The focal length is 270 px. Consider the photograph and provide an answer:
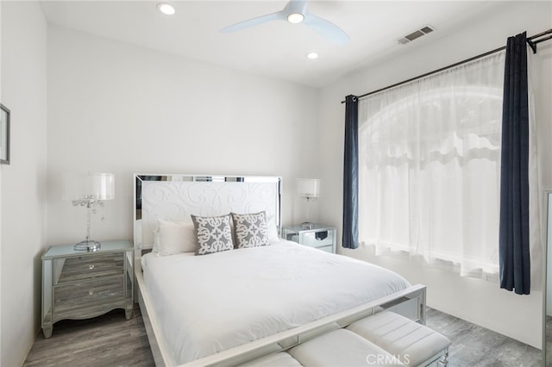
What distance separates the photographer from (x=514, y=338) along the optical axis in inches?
93.0

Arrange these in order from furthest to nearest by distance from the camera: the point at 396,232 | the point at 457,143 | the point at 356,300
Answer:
the point at 396,232 → the point at 457,143 → the point at 356,300

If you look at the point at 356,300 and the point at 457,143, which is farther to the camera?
the point at 457,143

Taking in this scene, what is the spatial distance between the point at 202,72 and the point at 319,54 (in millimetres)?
1491

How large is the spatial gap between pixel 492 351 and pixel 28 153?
403cm

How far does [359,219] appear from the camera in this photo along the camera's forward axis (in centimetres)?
375

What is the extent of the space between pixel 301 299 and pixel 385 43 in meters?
2.83

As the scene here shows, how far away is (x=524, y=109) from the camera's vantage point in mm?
2197

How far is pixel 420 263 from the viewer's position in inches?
118

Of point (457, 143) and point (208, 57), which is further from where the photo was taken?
point (208, 57)

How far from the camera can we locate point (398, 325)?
5.65ft

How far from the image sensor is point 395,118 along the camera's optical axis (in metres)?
3.29

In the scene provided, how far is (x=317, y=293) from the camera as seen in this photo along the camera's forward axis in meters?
1.82

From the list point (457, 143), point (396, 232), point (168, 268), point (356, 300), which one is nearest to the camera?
point (356, 300)

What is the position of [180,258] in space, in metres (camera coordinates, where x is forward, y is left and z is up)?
(2.59, 0.90, -0.70)

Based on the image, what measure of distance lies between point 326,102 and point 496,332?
349 cm

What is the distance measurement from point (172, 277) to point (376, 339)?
146 centimetres

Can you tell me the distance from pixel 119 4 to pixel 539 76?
11.7 ft

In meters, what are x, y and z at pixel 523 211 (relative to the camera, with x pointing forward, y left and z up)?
(2.18, -1.96, -0.22)

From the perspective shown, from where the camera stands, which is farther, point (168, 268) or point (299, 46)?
point (299, 46)

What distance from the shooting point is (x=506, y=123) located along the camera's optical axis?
2.29m

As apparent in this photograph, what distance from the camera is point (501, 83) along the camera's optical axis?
7.89 ft

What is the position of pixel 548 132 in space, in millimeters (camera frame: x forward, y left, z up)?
(2176, -2160, 406)
